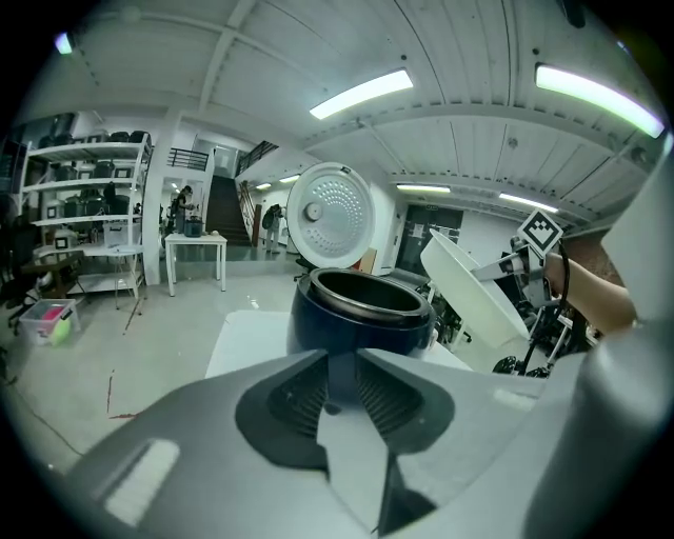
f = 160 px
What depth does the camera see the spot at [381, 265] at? About 458.0 cm
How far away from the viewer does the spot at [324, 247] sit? About 39.3 cm
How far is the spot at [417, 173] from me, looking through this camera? About 312.6 cm
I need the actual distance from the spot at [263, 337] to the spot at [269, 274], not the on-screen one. About 304.0 cm
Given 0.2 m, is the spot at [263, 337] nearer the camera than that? No
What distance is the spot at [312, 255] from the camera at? About 36.5 cm
